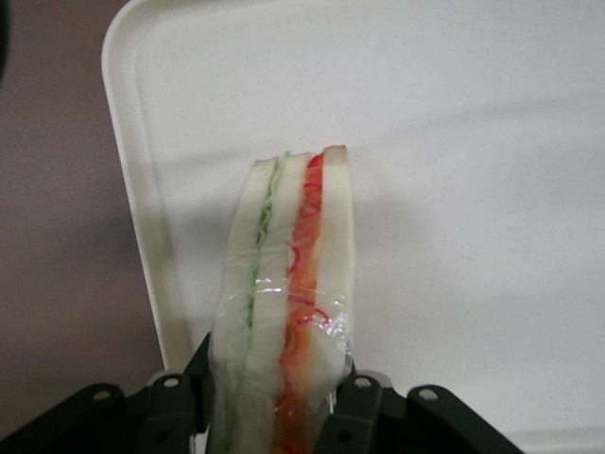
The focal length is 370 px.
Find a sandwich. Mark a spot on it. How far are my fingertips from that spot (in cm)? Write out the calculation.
Where the fingertips would meet: at (277, 349), depth ≈ 16.3 cm
Sandwich: at (284, 312), depth ≈ 12.1 cm
Ahead = object depth - fingertip depth = 12.1 - 16.3 = -4.2 cm
Right of the fingertips ≈ 0.5 cm
Down from the fingertips ≈ -2.6 cm
Total distance = √(ahead² + right² + down²) = √((-4.2)² + 0.5² + (-2.6)²) = 5.0 cm
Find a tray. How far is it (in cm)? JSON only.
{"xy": [454, 142], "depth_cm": 17.8}
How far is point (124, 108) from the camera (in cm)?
18.4
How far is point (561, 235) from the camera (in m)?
0.18
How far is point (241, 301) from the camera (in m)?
0.13
